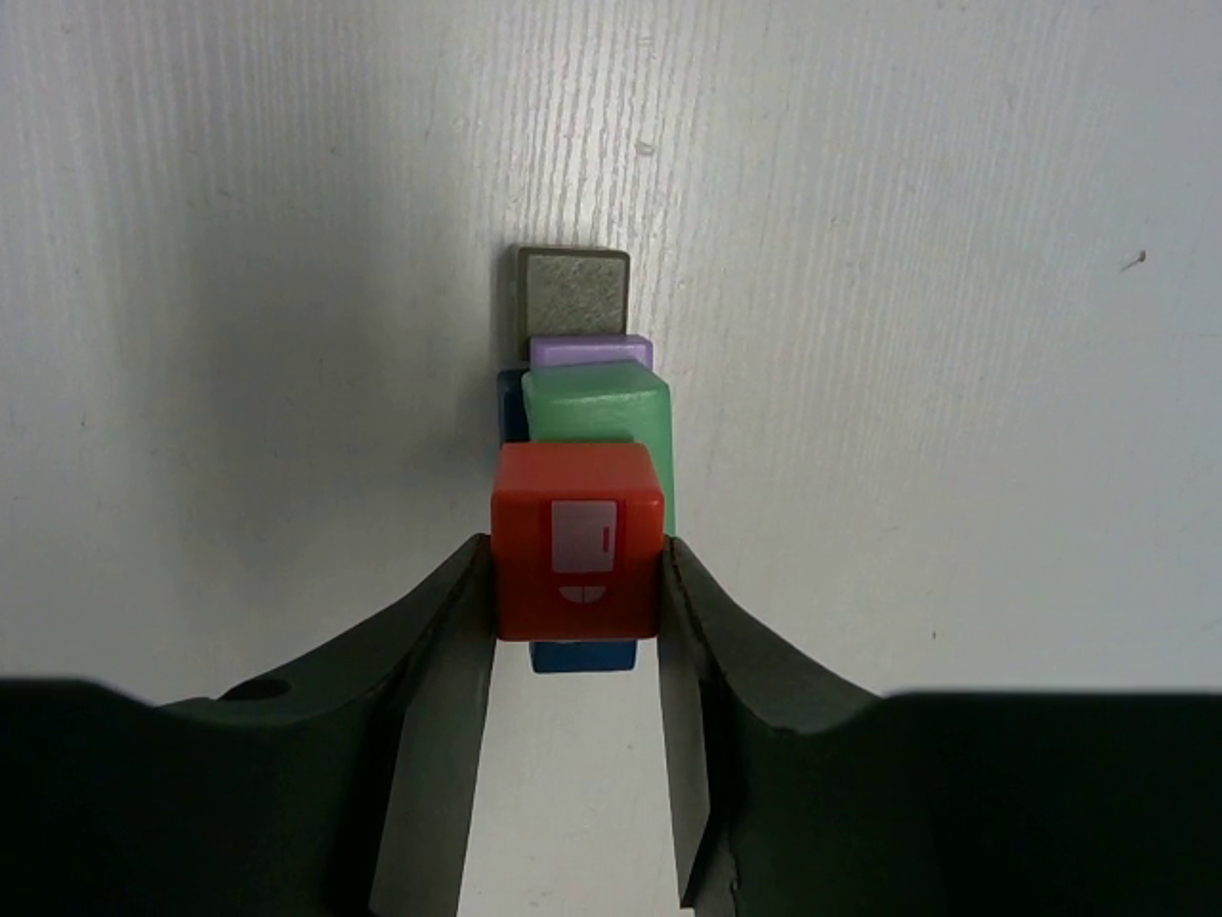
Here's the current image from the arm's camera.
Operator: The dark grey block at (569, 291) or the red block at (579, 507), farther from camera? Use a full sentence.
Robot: When the dark grey block at (569, 291) and the red block at (579, 507) are compared by camera distance, the farther is the dark grey block.
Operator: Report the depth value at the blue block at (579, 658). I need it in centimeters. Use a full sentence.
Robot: The distance between the lens and the blue block at (579, 658) is 20.9cm.
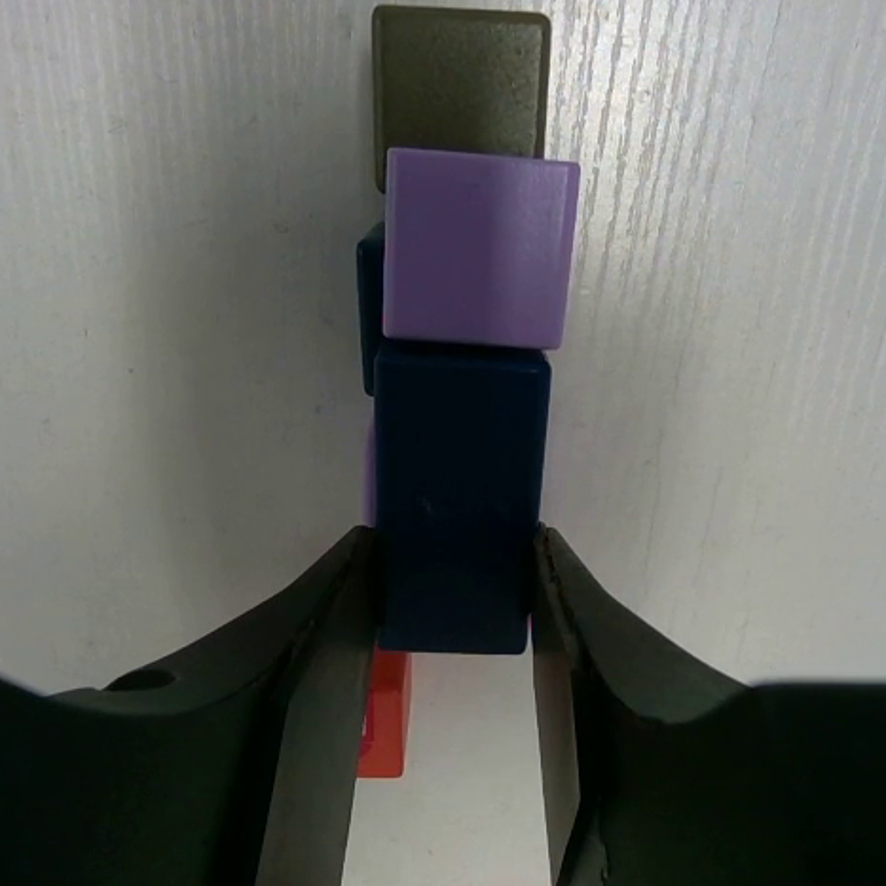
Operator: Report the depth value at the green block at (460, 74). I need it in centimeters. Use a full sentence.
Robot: The distance between the lens and the green block at (460, 74) is 12.1cm.
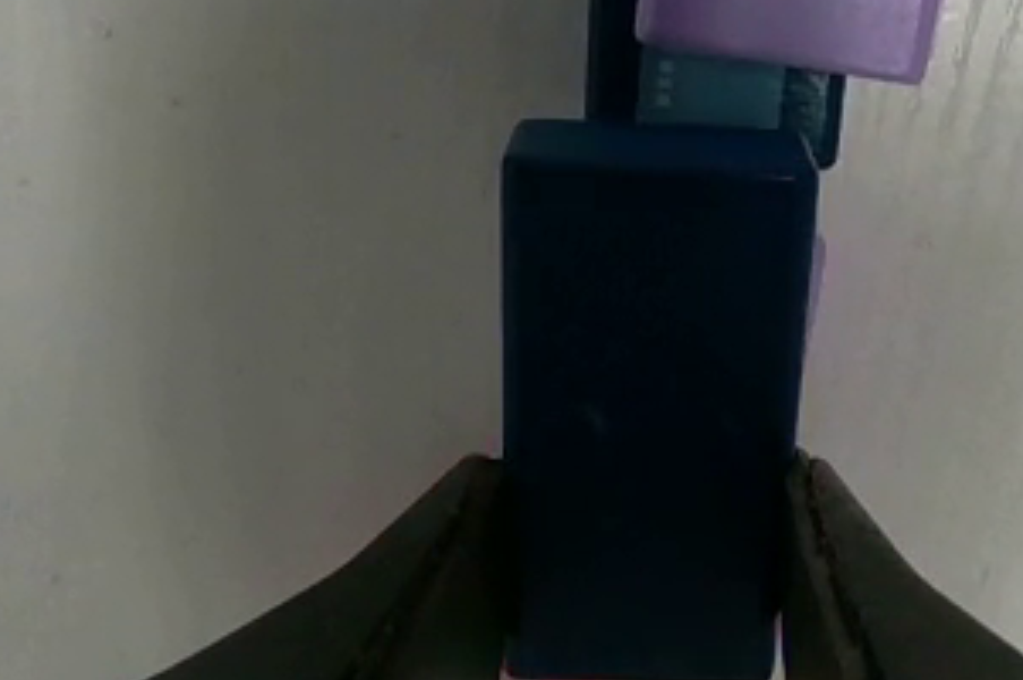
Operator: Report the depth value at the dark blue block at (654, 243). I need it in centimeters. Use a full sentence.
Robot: The distance between the lens and the dark blue block at (654, 243) is 12.8cm.
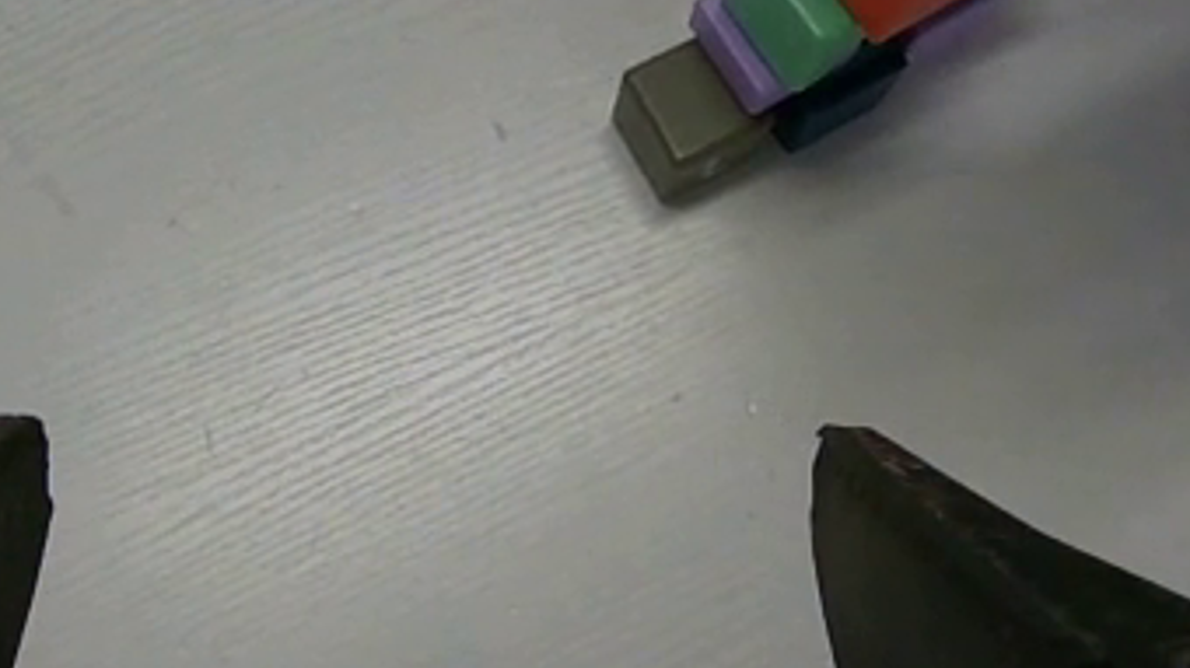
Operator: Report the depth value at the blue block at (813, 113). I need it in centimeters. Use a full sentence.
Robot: The distance between the lens and the blue block at (813, 113) is 34.5cm.
